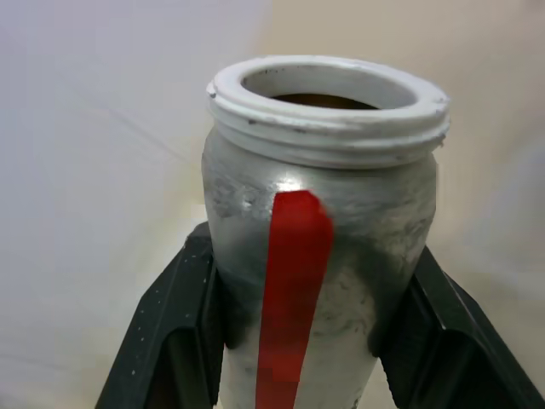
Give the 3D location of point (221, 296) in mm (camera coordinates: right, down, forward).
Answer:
(-11, 19, 72)

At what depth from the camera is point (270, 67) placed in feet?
0.22

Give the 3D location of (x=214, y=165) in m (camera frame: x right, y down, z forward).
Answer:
(-0.011, -0.007, 0.062)

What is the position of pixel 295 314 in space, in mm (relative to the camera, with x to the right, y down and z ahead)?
(4, 20, 62)

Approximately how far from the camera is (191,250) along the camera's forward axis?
73 millimetres

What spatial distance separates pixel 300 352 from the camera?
0.221 feet

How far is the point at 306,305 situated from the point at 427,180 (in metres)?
0.03

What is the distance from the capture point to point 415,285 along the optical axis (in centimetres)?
6.7

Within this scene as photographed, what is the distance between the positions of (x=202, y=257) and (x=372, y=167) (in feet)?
0.13

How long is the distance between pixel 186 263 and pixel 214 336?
0.02 m

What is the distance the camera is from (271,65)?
0.219 ft

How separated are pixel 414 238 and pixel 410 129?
19 mm

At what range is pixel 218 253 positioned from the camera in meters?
0.07

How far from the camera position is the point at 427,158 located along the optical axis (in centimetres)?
6.1

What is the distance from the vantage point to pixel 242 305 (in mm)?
65

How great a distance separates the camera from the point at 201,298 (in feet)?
0.20
